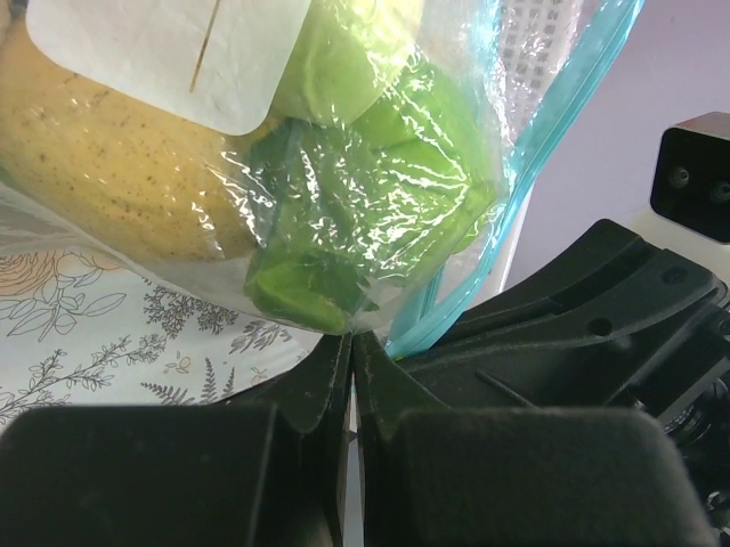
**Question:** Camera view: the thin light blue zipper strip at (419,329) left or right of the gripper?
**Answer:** My answer: right.

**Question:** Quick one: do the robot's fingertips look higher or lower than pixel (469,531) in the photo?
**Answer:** In the photo, the robot's fingertips appear higher than pixel (469,531).

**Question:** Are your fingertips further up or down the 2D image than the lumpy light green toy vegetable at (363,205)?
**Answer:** The fingertips are further down in the 2D image.

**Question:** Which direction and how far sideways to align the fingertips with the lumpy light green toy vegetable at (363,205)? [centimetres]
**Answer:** Best guess: 0.3 cm to the right.

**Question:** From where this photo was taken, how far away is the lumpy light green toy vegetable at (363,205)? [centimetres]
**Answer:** Approximately 10.7 cm.

